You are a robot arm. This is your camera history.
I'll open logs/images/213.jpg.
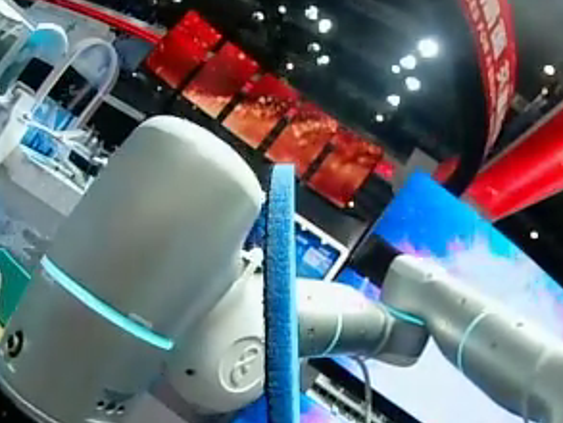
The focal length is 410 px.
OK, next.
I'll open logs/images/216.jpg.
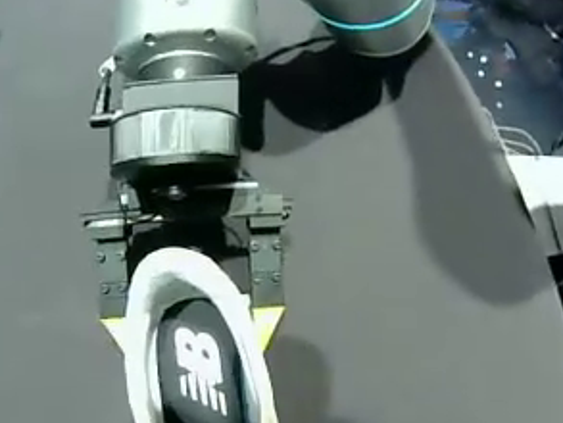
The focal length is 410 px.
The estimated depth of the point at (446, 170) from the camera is 0.39 meters.
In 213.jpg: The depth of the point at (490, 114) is 3.97 meters.
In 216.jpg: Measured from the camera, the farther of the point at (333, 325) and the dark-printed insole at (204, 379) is the point at (333, 325).
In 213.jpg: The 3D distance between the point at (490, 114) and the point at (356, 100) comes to 2.33 meters.
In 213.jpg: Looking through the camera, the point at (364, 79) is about 5.53 meters away.
